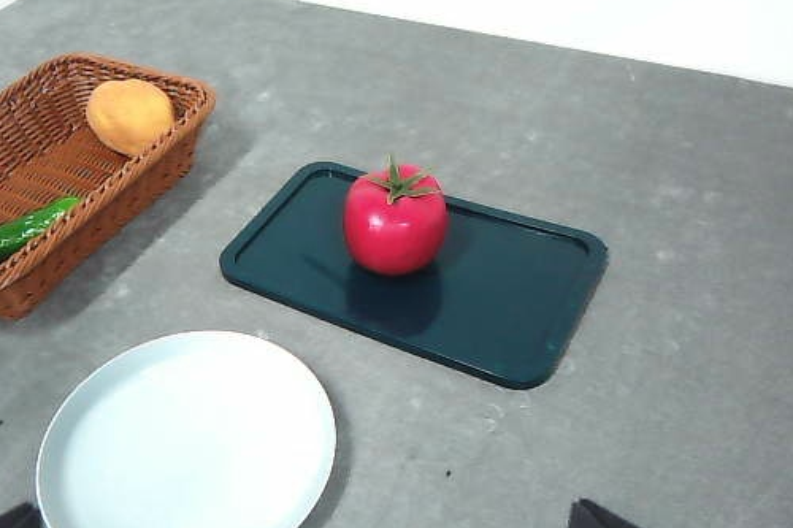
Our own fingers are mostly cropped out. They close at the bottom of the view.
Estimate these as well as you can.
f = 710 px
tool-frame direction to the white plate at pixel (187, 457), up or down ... down
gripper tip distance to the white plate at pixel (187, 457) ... 0.341 meters
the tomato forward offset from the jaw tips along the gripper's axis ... 0.396 meters
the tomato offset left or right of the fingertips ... right by 0.063 meters
